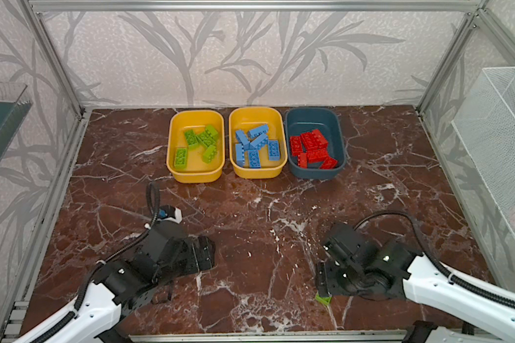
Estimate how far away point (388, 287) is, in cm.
57.0
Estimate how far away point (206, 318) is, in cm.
81.7
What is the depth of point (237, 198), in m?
1.013
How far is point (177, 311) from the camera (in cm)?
82.6
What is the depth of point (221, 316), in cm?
82.0
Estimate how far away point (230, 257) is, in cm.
90.8
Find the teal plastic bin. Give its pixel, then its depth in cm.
(332, 130), 113.7 cm
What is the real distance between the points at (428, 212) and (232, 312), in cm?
59.2
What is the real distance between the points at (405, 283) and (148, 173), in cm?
74.2
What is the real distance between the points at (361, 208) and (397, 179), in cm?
15.5
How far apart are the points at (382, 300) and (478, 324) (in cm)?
36.8
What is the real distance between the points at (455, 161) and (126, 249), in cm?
100.3
